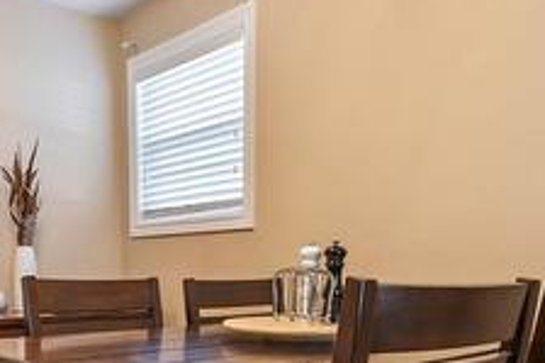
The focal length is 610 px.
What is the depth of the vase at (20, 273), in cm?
287.5
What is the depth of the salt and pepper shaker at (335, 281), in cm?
164.1
